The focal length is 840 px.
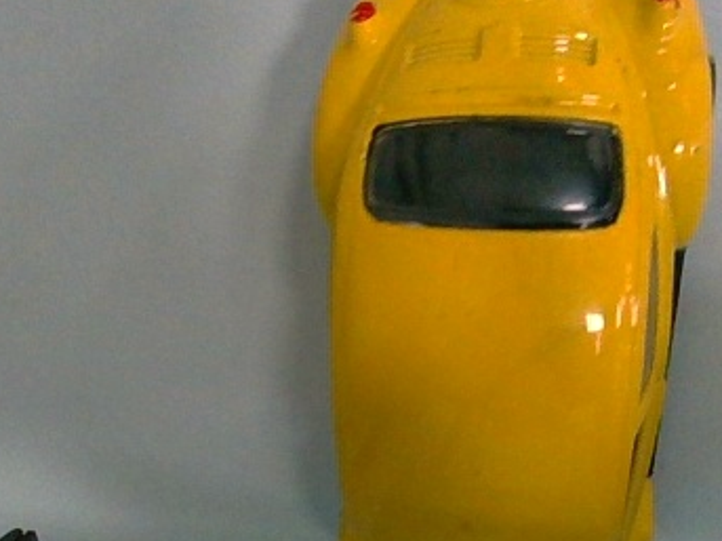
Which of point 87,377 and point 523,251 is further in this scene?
point 87,377

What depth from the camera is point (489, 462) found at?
92 millimetres

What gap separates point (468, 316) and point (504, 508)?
0.023 metres

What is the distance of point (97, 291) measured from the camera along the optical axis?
0.153 m

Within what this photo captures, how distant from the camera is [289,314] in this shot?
0.143 metres

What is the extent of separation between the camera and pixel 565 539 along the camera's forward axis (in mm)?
95

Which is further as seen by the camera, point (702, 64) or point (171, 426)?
point (171, 426)

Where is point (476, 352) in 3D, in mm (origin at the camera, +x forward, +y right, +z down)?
(89, 12, 9)

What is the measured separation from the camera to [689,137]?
0.319 feet

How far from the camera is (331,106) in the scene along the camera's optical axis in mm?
107

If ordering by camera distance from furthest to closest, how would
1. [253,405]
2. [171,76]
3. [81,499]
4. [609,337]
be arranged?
1. [81,499]
2. [253,405]
3. [171,76]
4. [609,337]

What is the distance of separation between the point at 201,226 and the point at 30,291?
43mm

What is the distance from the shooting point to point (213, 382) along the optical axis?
0.506ft

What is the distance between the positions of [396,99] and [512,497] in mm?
45

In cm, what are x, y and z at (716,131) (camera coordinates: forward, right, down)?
(11.5, 4.6, -1.8)

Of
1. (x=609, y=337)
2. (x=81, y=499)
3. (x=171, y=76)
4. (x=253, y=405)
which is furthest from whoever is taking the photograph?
(x=81, y=499)

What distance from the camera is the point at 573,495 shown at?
92 millimetres

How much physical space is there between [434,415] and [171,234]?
6.9 centimetres

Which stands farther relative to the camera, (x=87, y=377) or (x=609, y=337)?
(x=87, y=377)

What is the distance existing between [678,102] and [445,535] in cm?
5.5

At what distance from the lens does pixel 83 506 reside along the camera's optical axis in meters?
0.179

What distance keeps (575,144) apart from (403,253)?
2.0 centimetres

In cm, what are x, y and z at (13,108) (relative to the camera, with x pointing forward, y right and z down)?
(14.2, -5.9, -2.8)
